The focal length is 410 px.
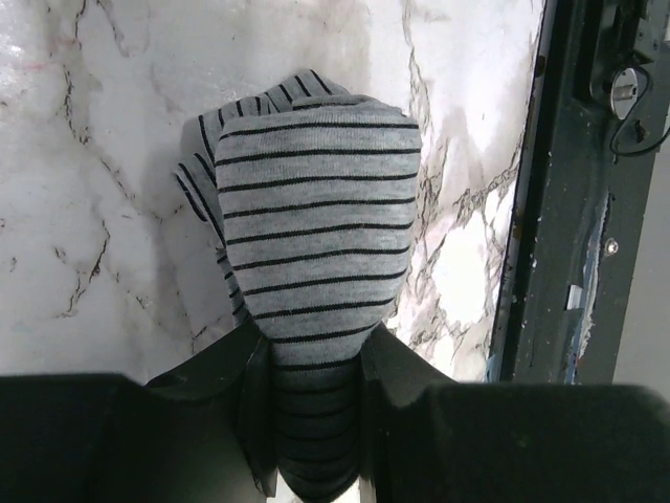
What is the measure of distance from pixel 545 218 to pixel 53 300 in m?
0.24

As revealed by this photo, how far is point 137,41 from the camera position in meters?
0.12

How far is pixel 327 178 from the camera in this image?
92 millimetres

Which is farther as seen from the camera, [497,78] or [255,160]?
[497,78]

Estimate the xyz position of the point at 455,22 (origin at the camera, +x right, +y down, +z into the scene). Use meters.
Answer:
(0.051, -0.102, 0.177)

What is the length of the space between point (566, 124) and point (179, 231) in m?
0.22

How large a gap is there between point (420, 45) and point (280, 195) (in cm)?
11.7

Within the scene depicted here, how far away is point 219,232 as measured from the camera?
13.3 centimetres

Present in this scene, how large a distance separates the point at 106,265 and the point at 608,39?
27.7cm

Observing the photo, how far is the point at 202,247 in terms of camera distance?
13.6 centimetres

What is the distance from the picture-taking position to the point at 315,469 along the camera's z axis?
0.10 metres

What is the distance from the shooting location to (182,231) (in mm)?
131

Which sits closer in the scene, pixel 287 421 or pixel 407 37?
pixel 287 421

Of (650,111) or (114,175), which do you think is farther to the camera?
(650,111)

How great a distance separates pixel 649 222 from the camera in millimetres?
301

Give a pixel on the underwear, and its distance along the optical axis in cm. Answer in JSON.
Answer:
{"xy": [304, 220], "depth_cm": 9.3}

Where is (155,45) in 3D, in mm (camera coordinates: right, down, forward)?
(-53, -62, 119)

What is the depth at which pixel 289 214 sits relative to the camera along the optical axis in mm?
93
